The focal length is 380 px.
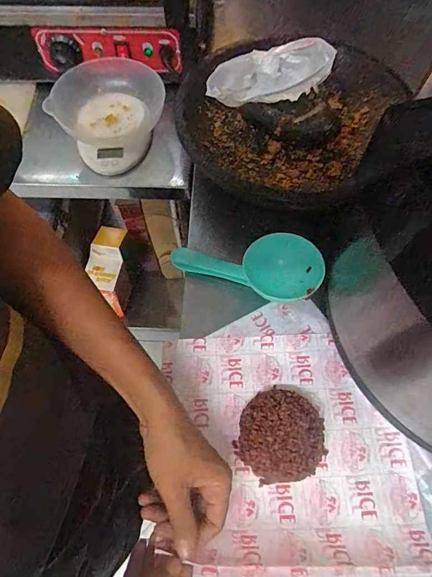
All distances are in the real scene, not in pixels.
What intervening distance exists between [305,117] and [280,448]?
1.444 feet

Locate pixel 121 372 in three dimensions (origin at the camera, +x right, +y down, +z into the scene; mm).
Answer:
(-87, 77, 349)

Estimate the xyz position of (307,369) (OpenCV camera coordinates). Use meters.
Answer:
(0.111, 0.098, 0.455)

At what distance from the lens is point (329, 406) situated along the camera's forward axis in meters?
0.436

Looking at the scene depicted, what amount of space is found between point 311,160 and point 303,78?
0.505 feet

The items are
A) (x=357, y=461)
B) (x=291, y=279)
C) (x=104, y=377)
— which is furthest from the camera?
(x=291, y=279)

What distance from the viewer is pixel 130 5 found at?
55.8 cm

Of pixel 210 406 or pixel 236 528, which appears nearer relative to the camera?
pixel 236 528

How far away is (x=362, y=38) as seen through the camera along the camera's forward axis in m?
0.594

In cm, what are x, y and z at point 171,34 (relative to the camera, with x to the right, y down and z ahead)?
(-6.9, -39.3, 58.3)

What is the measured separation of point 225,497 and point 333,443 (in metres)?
0.140

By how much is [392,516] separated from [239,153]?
0.484 m

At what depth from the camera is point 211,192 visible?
56.6 centimetres

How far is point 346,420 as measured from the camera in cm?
42.8

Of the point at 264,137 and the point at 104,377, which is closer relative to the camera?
the point at 104,377

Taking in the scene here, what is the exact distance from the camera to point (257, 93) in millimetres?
580

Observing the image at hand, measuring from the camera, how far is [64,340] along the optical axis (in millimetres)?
352

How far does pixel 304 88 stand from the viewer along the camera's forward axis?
58.0cm

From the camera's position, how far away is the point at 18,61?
655 mm

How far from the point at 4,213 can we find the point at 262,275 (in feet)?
0.981

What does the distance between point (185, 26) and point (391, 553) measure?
762 mm

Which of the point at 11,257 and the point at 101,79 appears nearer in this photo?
the point at 11,257

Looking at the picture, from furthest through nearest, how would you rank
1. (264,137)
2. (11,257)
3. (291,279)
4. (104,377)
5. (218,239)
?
(218,239)
(264,137)
(291,279)
(104,377)
(11,257)
